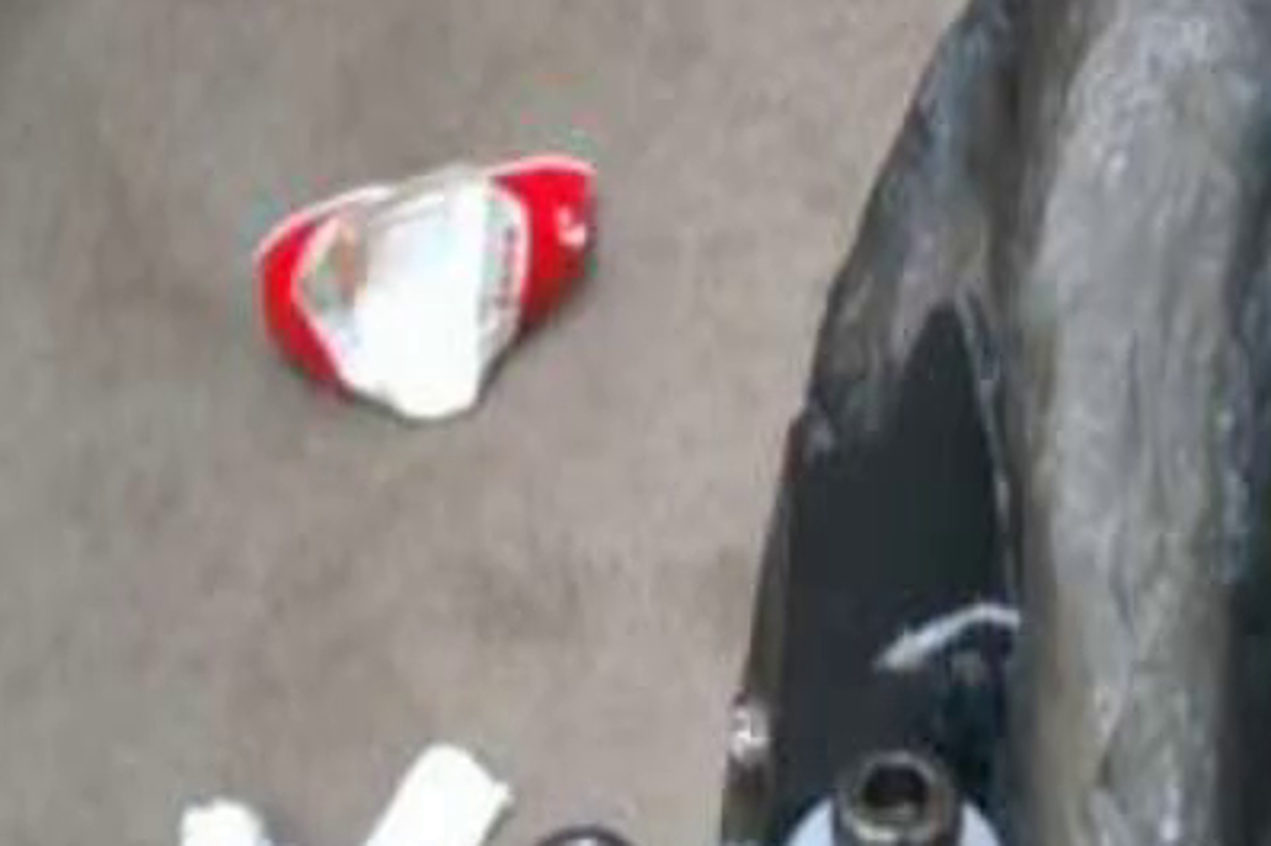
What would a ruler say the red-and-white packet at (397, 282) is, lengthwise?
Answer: 146 millimetres
